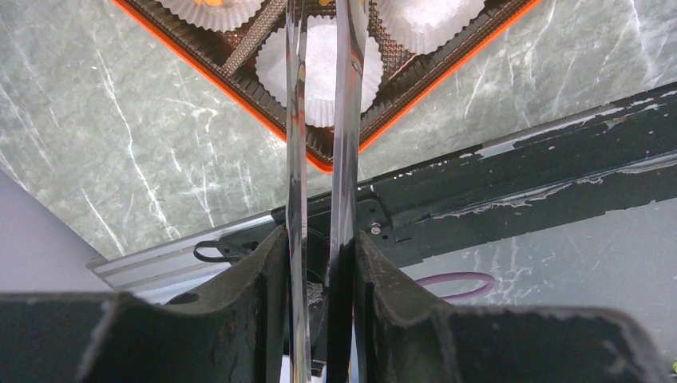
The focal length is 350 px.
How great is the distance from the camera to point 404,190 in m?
0.346

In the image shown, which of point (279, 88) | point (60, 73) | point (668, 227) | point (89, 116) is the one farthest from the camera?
point (668, 227)

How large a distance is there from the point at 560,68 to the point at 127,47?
13.73 inches

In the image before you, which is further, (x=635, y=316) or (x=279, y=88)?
(x=635, y=316)

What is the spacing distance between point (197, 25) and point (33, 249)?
34.8 cm

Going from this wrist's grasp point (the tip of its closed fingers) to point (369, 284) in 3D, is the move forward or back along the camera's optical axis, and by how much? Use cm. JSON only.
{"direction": "back", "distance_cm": 6.4}

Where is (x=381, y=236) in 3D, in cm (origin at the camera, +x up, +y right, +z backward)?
(-4.7, 4.8, -37.7)

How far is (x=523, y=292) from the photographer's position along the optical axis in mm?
423

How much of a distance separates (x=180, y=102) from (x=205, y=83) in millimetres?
32

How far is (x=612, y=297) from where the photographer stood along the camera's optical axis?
1.368 feet

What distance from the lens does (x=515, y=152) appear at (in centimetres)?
31.2

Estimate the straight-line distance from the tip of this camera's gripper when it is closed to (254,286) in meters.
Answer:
0.067

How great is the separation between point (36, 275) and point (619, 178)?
0.620 m

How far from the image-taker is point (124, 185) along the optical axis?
1.214 feet

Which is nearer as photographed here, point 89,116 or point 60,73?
point 60,73

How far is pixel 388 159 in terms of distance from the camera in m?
0.327

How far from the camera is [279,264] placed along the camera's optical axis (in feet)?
0.339

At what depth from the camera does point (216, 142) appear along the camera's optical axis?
0.330 metres

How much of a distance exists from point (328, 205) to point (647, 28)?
0.291 metres

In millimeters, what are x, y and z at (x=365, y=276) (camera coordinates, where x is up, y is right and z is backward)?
(-22, 7, -92)

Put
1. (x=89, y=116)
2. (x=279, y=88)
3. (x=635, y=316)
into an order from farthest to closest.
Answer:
(x=635, y=316)
(x=89, y=116)
(x=279, y=88)

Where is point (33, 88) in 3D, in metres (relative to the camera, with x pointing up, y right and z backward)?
(0.095, -0.274, -0.308)

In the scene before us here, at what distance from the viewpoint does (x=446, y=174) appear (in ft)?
1.088

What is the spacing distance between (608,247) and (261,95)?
39.1 cm

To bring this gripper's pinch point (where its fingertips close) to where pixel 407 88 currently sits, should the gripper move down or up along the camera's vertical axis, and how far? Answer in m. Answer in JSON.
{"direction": "up", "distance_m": 0.096}

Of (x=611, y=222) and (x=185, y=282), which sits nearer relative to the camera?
(x=611, y=222)

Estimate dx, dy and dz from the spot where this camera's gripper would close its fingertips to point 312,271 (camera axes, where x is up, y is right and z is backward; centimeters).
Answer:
(-5.8, -1.8, -18.3)
